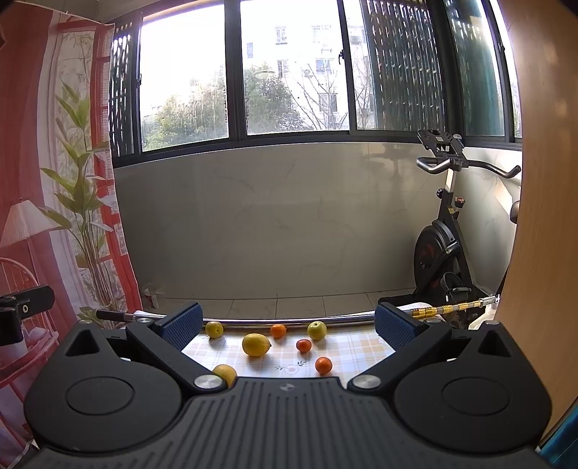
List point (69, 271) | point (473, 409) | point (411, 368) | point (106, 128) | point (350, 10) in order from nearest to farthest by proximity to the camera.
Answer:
point (473, 409) → point (411, 368) → point (69, 271) → point (106, 128) → point (350, 10)

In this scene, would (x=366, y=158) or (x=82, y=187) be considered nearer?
(x=82, y=187)

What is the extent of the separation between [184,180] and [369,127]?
1.226m

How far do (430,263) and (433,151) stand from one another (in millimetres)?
594

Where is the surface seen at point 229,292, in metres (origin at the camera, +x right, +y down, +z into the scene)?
(-0.385, 0.366, 1.763)

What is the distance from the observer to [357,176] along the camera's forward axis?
1.520 meters

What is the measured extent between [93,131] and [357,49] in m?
1.637

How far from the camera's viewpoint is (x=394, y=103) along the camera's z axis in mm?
1563

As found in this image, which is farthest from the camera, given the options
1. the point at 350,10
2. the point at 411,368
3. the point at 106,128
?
the point at 350,10

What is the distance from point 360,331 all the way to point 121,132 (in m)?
2.028

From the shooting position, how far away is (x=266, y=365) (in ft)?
1.807

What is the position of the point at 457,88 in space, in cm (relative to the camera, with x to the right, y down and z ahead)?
(120.6, -105.9, 140.5)

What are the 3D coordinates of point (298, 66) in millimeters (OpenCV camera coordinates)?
(73, -1100, 1479)

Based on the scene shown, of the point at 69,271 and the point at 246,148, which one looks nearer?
the point at 69,271

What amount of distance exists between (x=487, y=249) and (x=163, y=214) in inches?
76.45

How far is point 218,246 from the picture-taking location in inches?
65.87

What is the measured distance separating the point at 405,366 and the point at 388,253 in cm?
170.6

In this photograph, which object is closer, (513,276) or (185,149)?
(513,276)

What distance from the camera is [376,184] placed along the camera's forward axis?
1.529m

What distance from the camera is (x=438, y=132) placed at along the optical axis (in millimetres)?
1202

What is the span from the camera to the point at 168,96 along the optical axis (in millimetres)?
1550

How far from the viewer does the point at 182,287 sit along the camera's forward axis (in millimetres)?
1764

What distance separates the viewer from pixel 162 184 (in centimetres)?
156.8
